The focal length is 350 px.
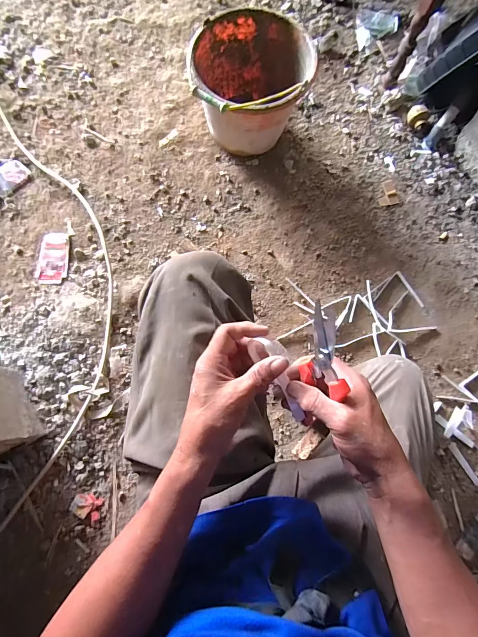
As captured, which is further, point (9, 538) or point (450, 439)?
point (450, 439)

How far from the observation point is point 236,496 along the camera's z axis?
0.410 meters

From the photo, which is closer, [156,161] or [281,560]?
[281,560]

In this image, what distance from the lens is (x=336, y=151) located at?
0.917 metres

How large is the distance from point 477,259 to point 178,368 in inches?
31.16

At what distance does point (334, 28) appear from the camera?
39.25 inches

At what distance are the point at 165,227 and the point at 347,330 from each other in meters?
0.506

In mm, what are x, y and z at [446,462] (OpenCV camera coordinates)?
(440, 306, 754)

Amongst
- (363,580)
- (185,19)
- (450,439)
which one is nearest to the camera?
(363,580)

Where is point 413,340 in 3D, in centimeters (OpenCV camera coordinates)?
(40.3, 5.1, 81.8)

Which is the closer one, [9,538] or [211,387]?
[211,387]

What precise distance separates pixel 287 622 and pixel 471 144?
1.011m

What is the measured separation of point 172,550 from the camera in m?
0.335

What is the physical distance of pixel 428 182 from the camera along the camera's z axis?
2.933 feet

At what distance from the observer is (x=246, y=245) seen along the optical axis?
85.8cm

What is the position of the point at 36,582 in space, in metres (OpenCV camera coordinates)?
(-0.384, 0.500, 0.659)

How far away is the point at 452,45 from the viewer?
73.2 cm

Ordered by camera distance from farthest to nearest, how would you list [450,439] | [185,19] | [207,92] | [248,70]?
[185,19]
[248,70]
[450,439]
[207,92]

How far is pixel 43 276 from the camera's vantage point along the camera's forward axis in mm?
804

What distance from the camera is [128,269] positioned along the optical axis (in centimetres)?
82.0

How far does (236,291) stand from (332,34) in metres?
0.950

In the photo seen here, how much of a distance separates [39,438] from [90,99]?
0.862 metres

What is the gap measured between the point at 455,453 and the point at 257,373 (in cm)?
64.4
